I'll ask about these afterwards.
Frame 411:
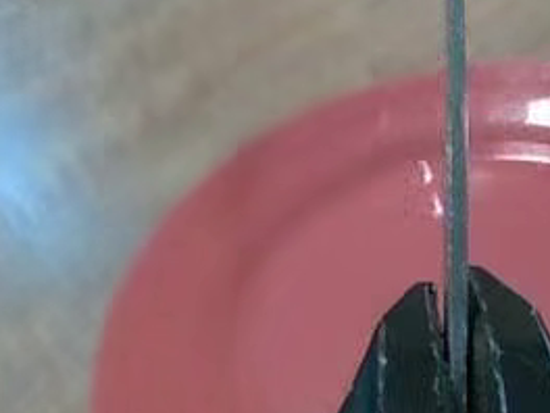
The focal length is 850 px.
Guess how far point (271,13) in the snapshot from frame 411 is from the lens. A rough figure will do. 44 cm.
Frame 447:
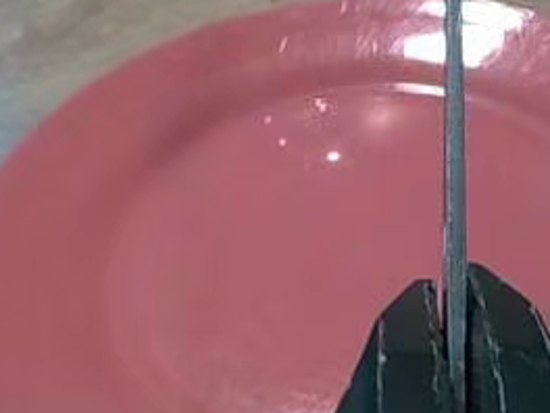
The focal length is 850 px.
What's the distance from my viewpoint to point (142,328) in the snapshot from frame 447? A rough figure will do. 23 cm.
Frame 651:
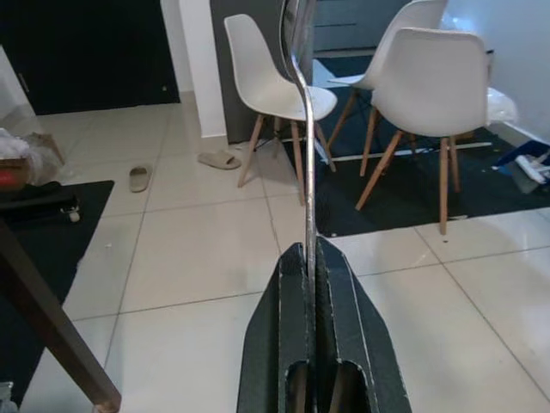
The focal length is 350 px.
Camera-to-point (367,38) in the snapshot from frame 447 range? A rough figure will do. 30 cm.
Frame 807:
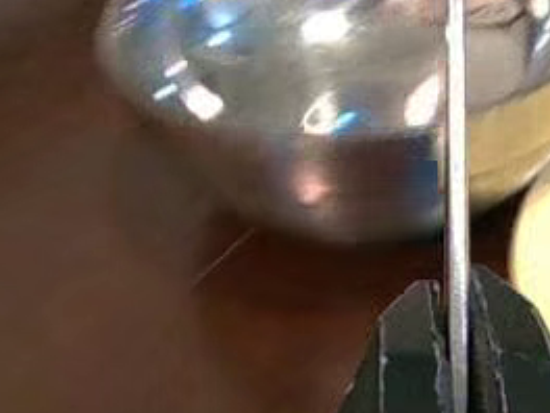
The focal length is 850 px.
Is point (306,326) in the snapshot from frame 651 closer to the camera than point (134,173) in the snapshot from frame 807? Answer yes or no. Yes.
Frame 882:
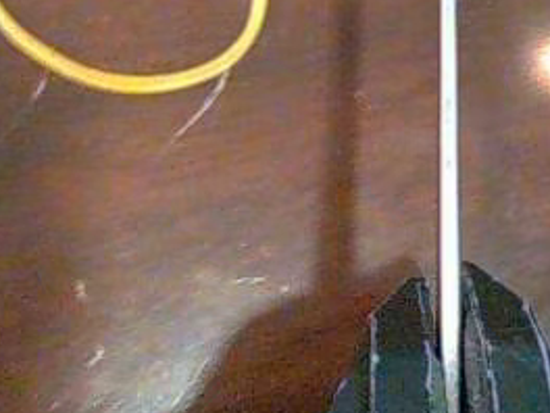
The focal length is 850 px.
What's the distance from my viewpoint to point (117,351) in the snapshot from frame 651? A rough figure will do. 96 cm.
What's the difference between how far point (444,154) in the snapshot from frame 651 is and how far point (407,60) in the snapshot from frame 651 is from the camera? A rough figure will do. 19 cm.
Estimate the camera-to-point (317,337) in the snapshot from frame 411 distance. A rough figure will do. 26 cm.
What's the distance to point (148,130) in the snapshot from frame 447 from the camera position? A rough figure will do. 28 cm.
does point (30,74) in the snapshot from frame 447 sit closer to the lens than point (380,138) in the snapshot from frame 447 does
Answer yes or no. No.
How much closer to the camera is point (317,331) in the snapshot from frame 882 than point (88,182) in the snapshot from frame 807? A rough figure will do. 22 cm.
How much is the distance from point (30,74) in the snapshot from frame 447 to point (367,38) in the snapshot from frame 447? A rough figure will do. 13 cm.
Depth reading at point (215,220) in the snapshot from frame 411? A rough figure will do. 30 cm.
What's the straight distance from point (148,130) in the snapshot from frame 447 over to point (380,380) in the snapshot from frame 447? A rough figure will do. 22 cm.
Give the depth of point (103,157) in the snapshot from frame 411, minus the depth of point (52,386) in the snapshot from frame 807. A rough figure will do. 12 cm.
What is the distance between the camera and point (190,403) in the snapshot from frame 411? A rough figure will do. 25 cm.
